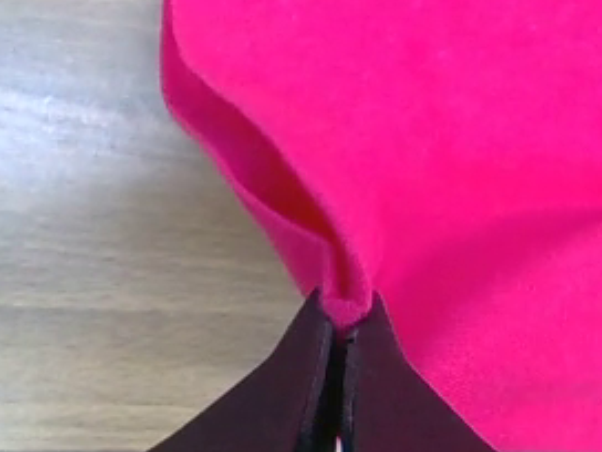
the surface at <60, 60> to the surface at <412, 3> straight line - 10 cm.
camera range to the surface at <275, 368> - 11 cm.
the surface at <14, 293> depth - 24 cm.
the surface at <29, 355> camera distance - 24 cm.
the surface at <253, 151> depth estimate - 24 cm.
